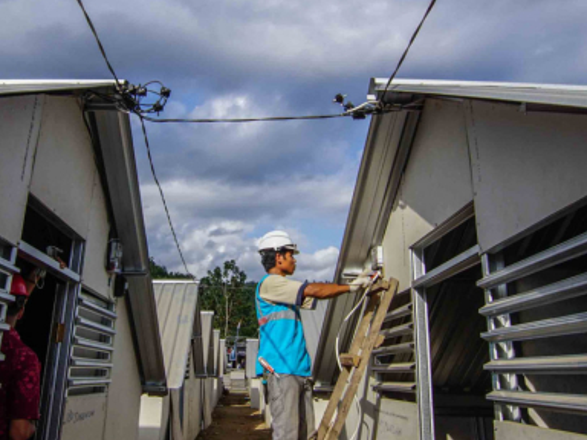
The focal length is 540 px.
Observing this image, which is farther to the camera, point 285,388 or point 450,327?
point 450,327

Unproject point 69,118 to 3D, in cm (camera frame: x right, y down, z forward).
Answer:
(-165, -75, 391)

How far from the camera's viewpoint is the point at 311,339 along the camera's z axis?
1483 cm

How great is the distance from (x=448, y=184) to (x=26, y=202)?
2.78 metres

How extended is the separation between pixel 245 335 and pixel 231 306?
4.63 meters

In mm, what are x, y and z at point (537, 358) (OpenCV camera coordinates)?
(1159, 665, 2674)

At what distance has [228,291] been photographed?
48.1m

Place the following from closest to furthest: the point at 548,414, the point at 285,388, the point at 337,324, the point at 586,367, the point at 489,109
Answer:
the point at 586,367, the point at 548,414, the point at 489,109, the point at 285,388, the point at 337,324

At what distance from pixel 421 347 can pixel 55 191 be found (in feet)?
9.49

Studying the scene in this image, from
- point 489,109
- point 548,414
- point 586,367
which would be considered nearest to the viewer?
point 586,367

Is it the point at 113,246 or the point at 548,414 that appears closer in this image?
the point at 548,414

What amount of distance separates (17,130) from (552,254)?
294 centimetres

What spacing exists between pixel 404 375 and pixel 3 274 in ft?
12.0

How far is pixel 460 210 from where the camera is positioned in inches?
142

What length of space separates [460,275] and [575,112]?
2.45 meters

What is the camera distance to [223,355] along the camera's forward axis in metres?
26.0

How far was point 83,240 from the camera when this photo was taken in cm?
428

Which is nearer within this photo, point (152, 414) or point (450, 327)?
point (450, 327)

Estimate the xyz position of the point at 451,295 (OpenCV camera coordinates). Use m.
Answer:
(1.37, 0.66, 4.84)

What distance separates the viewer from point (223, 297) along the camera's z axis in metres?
47.7

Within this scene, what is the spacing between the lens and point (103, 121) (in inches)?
168

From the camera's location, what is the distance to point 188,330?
442 inches

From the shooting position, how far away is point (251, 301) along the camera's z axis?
51.2 meters
